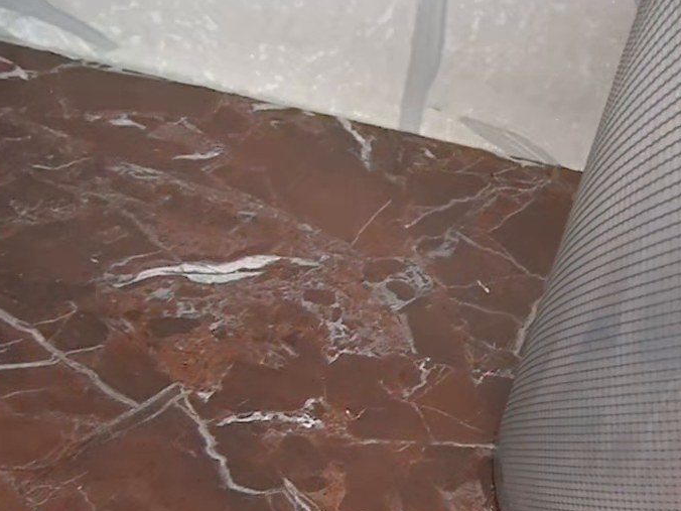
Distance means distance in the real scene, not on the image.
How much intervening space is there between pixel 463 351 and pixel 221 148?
235 mm

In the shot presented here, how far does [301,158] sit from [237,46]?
119mm

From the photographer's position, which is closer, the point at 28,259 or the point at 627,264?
the point at 627,264

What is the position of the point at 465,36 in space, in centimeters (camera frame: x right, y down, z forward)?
(10.3, -15.6, 56.6)

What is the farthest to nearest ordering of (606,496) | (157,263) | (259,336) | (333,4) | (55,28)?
1. (55,28)
2. (333,4)
3. (157,263)
4. (259,336)
5. (606,496)

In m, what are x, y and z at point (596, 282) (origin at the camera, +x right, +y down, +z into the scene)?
(0.094, 0.009, 0.241)

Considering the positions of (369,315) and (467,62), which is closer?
(369,315)

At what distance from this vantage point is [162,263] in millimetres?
446

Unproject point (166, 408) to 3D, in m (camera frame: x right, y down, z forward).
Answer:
(-0.090, 0.078, 0.369)

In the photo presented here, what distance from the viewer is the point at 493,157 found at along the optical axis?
575 mm

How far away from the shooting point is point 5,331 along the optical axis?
39.5 centimetres

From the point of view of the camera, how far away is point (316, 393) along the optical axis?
0.385m

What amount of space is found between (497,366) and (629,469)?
0.575 feet

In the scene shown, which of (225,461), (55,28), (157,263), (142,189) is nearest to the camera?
(225,461)

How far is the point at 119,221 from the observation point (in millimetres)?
469

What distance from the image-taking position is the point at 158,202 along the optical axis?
48.6cm

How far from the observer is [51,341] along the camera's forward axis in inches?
15.50

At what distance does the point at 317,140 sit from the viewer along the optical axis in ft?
1.835

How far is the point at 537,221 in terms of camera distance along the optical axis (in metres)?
0.523

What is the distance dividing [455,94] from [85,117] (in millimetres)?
284

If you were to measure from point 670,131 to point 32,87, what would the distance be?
19.06 inches

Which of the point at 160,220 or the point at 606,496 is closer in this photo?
the point at 606,496

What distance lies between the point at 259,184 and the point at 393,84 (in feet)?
0.521
